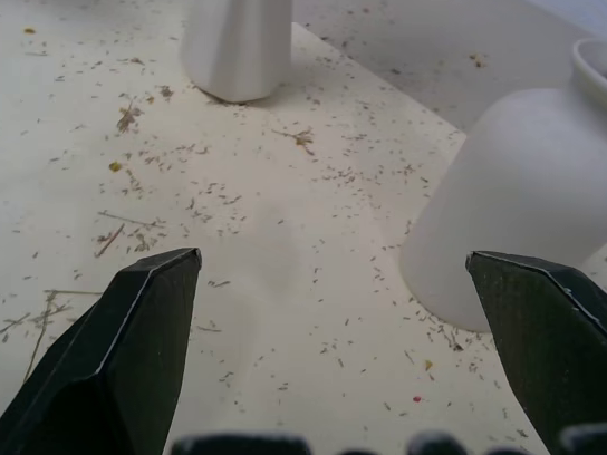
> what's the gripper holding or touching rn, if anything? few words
Nothing, the jaws are open and empty
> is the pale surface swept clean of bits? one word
No
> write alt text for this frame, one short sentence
Two white vase-like containers stand on a pale surface scattered with dry plant debris, with dark gripper fingers in the foreground.
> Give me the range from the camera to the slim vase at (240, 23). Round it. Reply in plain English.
11 in.
